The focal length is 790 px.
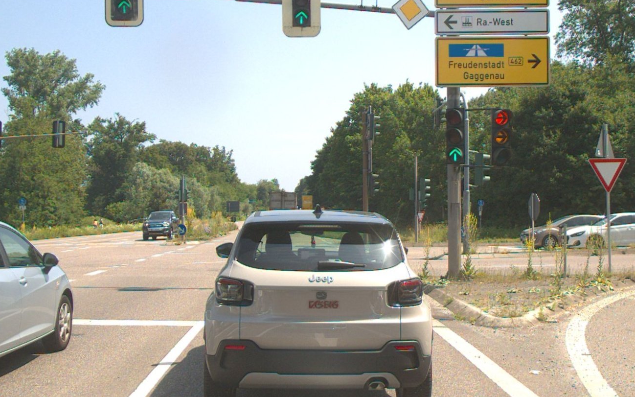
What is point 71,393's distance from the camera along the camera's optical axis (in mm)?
6633

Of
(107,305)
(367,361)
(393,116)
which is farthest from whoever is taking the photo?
(393,116)

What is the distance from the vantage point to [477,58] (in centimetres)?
1658

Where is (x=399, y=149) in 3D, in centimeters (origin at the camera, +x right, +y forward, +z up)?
(716, 6846, 404)

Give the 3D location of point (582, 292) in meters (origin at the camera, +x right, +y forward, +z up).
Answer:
(4.71, 13.96, -1.60)

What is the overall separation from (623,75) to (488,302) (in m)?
51.5

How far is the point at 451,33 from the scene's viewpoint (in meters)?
16.6

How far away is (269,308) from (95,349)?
158 inches

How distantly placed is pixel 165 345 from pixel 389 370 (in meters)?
4.23

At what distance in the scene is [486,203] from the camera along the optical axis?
2321 inches

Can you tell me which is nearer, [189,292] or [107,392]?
[107,392]

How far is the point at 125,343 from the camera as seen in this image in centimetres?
927

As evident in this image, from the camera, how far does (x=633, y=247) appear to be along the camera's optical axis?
28059 mm

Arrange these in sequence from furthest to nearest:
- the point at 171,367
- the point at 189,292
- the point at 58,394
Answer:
the point at 189,292
the point at 171,367
the point at 58,394

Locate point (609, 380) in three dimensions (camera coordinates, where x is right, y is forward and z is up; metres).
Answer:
(2.78, 7.46, -1.64)

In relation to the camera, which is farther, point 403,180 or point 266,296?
point 403,180

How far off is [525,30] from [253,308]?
41.3 feet

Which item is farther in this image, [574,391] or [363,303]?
[574,391]

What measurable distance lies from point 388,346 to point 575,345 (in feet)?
15.3

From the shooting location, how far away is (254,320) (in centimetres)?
553

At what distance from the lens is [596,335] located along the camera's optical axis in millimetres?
10087

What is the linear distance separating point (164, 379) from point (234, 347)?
1.99 m

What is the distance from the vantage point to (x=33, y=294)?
7.55m
